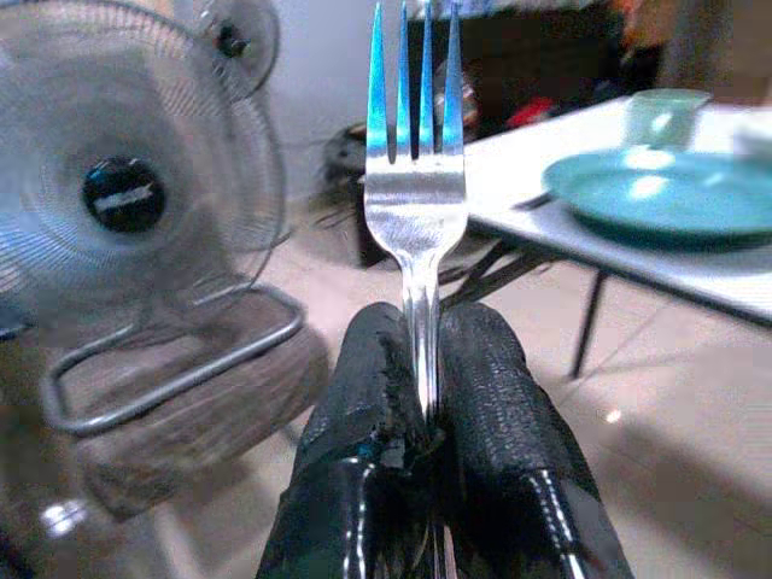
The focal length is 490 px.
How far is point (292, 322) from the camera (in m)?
0.820
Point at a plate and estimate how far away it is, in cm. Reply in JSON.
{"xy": [690, 196], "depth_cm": 51.4}
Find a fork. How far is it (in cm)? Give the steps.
Location: (416, 214)
Edge pixels: (366, 216), (467, 216)
Apparent size = 467 - 366 = 101 px
Real size ≈ 2.4 cm
Depth = focal length × real size / apparent size = 490 × 2.4 / 101 = 11.6 cm
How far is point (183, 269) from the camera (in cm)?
69.8
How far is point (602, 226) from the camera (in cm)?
45.6
